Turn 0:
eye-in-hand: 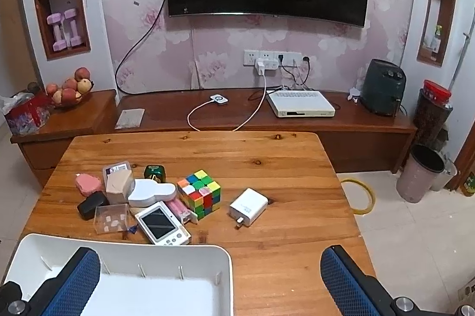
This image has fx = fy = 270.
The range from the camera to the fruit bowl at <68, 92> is 109.7cm.
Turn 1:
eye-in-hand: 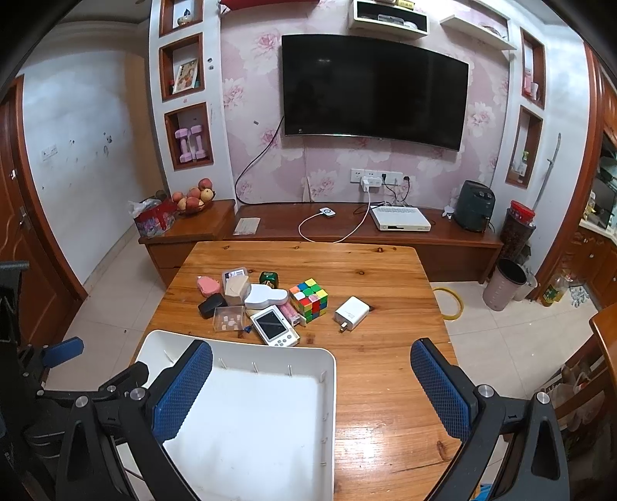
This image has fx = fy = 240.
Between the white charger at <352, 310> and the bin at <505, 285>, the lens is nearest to the white charger.
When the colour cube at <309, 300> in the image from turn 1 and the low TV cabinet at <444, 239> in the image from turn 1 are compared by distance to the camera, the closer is the colour cube.
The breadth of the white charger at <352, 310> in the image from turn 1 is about 6.3cm.
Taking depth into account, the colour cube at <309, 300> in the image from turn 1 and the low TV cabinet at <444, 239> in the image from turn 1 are 109.1cm apart.
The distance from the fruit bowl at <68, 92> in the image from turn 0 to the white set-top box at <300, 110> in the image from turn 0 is 112.3cm.
